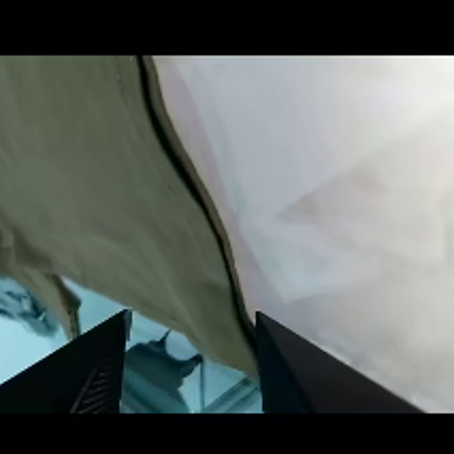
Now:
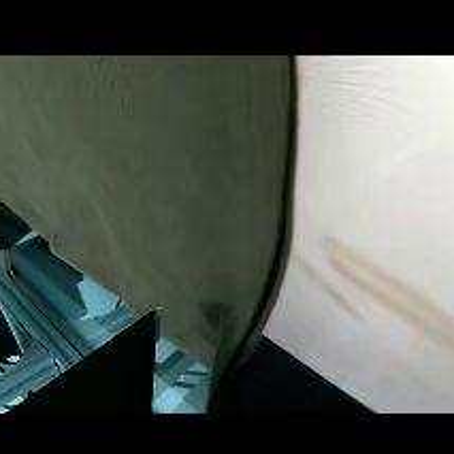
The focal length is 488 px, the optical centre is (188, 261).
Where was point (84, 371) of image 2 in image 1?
on the gripper
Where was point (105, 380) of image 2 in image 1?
on the gripper
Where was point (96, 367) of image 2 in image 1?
on the gripper
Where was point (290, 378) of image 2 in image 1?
on the gripper
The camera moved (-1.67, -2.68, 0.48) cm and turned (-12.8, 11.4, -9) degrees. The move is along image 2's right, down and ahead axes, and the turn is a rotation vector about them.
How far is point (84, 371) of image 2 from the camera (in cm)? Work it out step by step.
In image 1: it moves with the camera, so can't triangulate
Estimated depth: about 13.9 cm
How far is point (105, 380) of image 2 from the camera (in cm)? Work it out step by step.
In image 1: it moves with the camera, so can't triangulate
Estimated depth: about 13.4 cm
